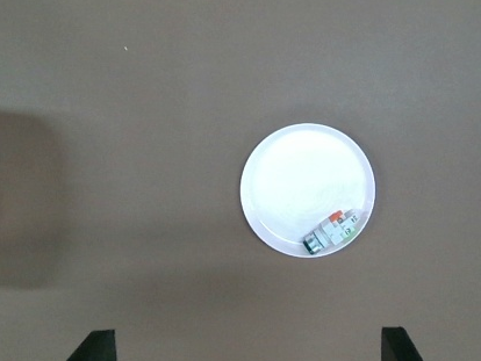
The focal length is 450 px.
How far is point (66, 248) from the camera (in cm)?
64.7
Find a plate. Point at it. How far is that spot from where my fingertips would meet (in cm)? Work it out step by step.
Where the fingertips would meet: at (249, 337), depth ≈ 16.4 cm
Plate: at (294, 178), depth ≈ 63.0 cm
Forward = object depth - fingertip depth = 63.0 - 16.4 = 46.6 cm
Right of the fingertips ≈ 3.2 cm
Down from the fingertips ≈ -5.3 cm
Total distance = √(forward² + right² + down²) = √(46.6² + 3.2² + (-5.3)²) = 47.0 cm
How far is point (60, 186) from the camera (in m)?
0.643
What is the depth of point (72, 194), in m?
0.643
